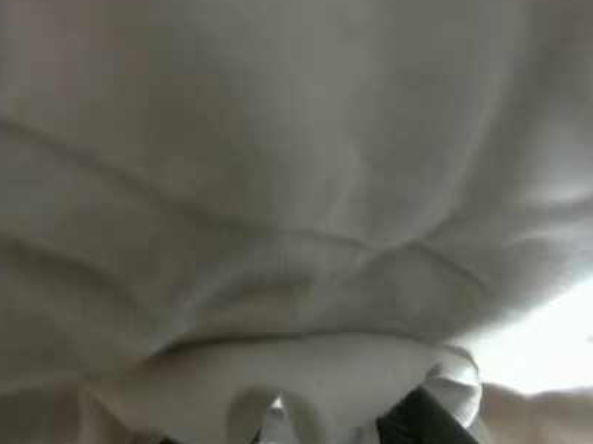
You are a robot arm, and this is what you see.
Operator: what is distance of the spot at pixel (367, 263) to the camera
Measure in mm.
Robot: About 75 millimetres
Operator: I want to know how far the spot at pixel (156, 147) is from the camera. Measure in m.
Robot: About 0.06 metres
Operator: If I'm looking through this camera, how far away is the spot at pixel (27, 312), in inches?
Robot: About 3 inches
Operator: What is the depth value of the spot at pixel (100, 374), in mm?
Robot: About 86 millimetres
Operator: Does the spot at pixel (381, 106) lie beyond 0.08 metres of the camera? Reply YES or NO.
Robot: NO
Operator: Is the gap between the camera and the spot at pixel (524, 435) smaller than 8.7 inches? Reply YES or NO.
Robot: YES
